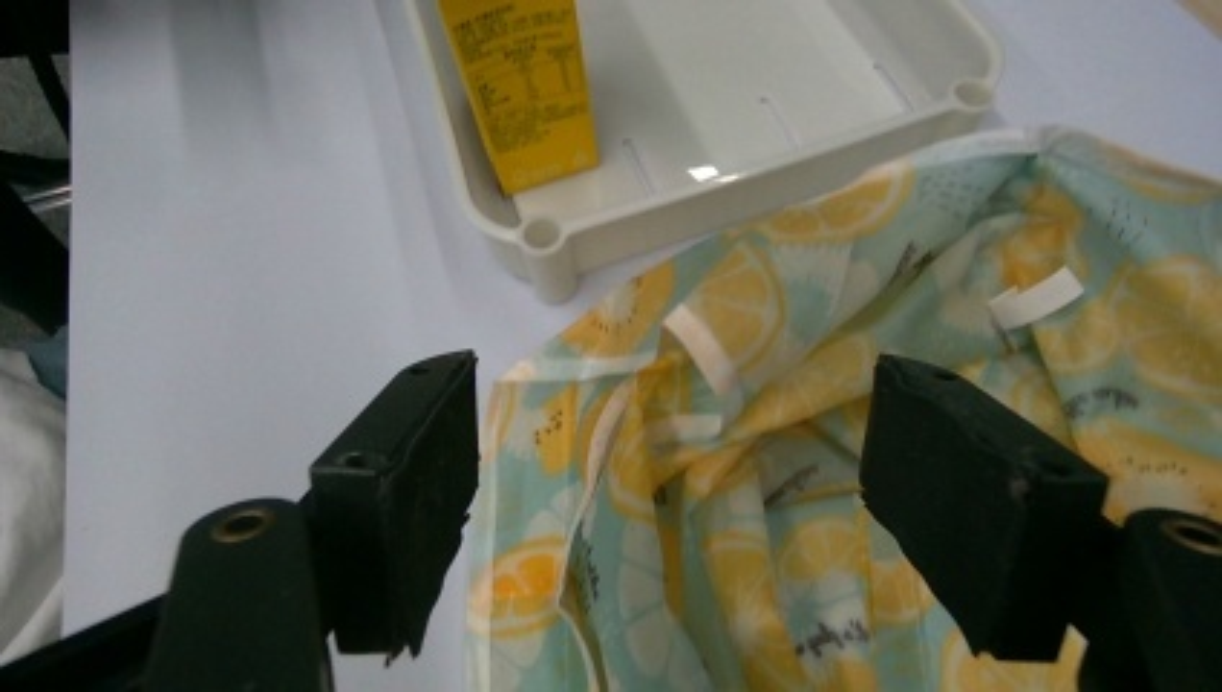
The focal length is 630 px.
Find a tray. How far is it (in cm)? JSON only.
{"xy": [762, 93], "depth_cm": 27.7}
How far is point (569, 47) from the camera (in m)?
0.208
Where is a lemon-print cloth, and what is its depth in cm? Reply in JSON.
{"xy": [690, 566], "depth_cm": 15.1}
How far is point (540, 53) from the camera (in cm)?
20.7
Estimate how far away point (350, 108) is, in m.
0.294
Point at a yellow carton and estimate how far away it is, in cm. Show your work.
Pixel: (514, 38)
Edge pixels: (471, 98), (582, 66)
Span in pixels = √((582 − 471)² + (98 − 66)²) = 116 px
True span ≈ 4.0 cm
Distance from the camera = focal length × true span / span in pixels = 630 × 4.0 / 116 = 21.7 cm
